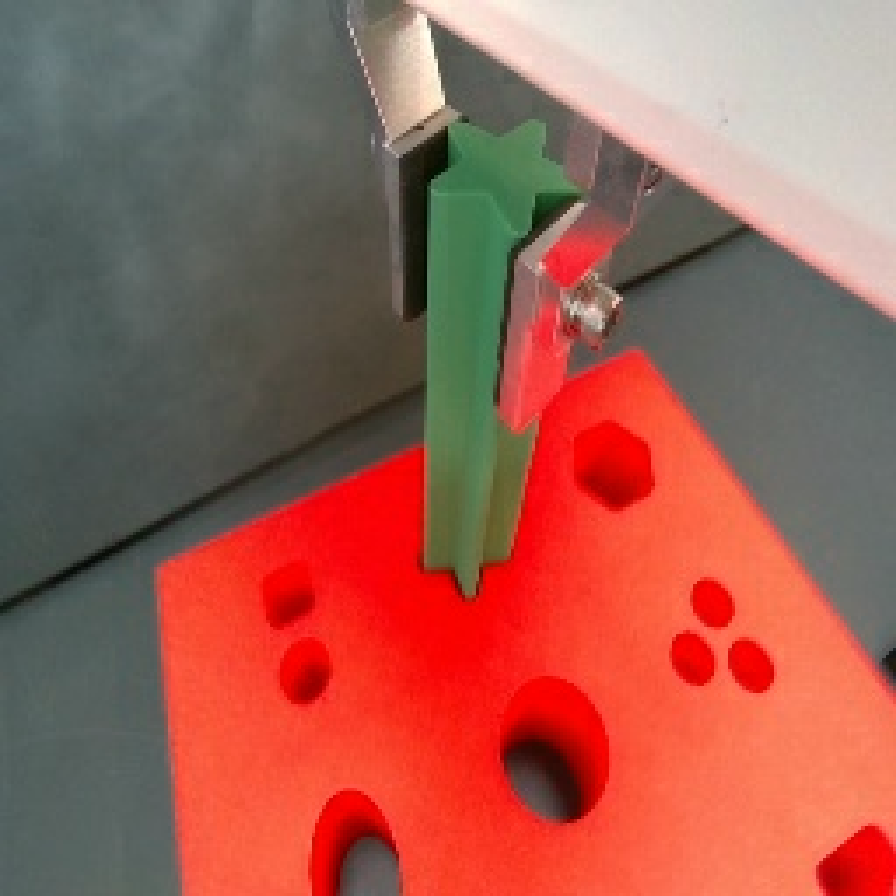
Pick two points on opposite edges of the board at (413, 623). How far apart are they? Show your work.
True span ≈ 25.2 cm
Edge pixels: (162, 623), (845, 623)
Span in the image = 845 − 162 = 683 px
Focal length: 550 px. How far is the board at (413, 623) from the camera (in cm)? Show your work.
Depth = focal length × true span / span in the image = 550 × 25.2 / 683 = 20.3 cm
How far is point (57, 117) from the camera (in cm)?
25.4
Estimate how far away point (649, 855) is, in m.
0.16
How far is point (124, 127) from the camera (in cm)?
26.3
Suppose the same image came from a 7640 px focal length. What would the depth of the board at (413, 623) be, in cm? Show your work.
Depth = focal length × true span / span in the image = 7640 × 25.2 / 683 = 281.9 cm
